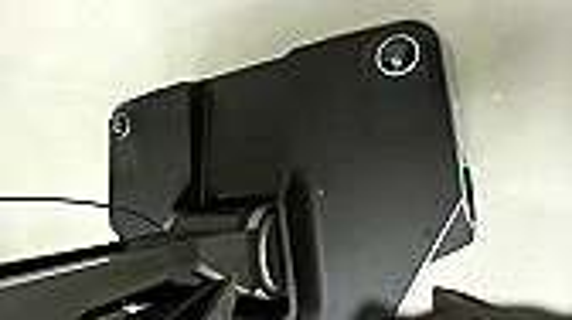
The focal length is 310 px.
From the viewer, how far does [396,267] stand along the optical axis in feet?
1.281

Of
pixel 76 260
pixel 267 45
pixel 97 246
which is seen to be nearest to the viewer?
pixel 76 260

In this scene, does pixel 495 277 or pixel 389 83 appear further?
pixel 495 277

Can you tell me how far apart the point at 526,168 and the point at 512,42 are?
237 millimetres

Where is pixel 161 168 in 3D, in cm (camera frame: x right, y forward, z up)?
(-23.2, 57.8, -1.7)

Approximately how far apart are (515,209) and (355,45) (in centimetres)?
44.5

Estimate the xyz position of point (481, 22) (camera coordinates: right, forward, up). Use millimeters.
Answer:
(378, 591, 265)

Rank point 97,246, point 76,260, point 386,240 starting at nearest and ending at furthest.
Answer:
point 76,260, point 97,246, point 386,240

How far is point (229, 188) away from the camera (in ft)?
1.776

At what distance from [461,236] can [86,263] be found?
403 millimetres

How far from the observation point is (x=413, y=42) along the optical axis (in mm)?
387

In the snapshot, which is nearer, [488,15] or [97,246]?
[97,246]

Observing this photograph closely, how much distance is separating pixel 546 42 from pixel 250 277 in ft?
2.131

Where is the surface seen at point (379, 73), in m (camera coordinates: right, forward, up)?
(0.126, 0.410, 0.115)

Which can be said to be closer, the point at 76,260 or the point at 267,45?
the point at 76,260

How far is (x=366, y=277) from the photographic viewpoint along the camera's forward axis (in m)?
0.403

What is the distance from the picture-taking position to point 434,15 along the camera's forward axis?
24.51 inches

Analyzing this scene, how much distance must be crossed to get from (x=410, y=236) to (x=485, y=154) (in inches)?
12.80

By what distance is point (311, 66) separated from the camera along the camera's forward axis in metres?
0.451

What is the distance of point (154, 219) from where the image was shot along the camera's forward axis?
1.884 feet

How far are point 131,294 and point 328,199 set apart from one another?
0.872ft

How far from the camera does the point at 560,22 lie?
54.4 centimetres

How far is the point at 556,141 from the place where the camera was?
549mm
